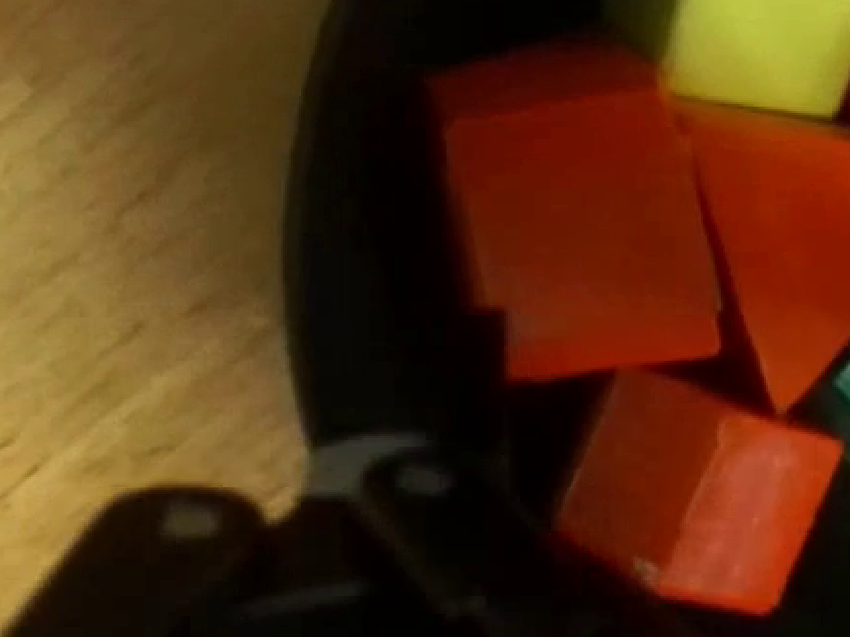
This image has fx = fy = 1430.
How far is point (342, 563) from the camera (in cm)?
11.8
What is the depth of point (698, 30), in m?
0.178
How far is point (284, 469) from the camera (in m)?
0.236
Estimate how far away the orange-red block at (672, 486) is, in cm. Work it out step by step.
Physical size: about 3.2 cm
Endpoints: (582, 449), (804, 540)
Size in pixels = sqrt((804 - 582)^2 + (540 - 449)^2) = 240 px
Depth = focal length * physical size / size in pixels = 1430 * 3.2 / 240 = 19.1 cm
